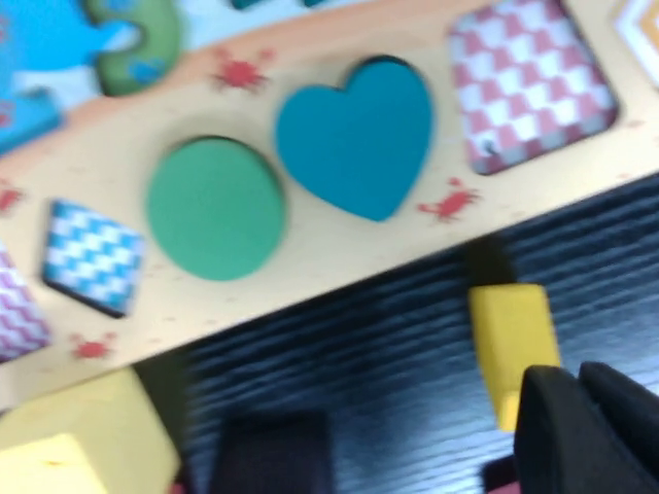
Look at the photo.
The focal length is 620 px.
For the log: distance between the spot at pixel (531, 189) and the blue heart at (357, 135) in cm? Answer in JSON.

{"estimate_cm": 4.2}

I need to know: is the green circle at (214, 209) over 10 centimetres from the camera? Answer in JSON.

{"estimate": true}

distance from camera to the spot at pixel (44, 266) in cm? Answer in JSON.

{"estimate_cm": 16.5}

